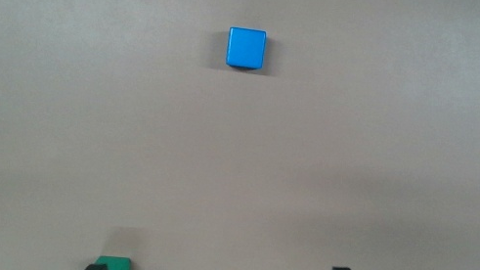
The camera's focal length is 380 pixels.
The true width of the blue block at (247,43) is 4.8 centimetres.
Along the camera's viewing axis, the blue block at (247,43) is 50.6 centimetres out.
